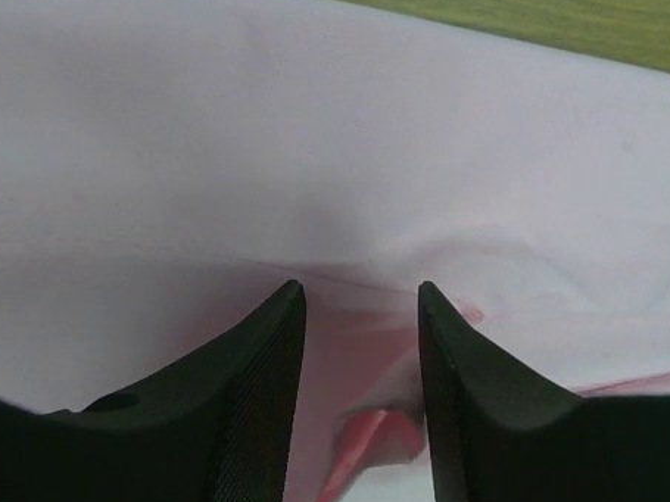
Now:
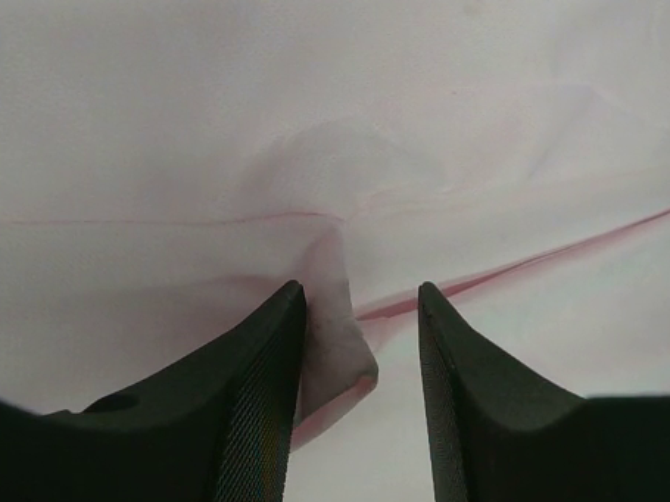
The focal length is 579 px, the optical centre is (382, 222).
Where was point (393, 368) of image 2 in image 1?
hidden
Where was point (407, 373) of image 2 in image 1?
hidden
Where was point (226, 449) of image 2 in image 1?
on the gripper
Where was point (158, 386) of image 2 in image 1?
on the gripper
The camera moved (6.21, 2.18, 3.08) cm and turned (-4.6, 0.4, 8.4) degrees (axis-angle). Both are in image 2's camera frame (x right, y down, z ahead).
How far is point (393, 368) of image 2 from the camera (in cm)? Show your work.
In image 1: hidden, so can't triangulate
Estimated depth ≈ 20.1 cm
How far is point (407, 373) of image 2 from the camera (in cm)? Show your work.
In image 1: hidden, so can't triangulate
Estimated depth ≈ 20.5 cm
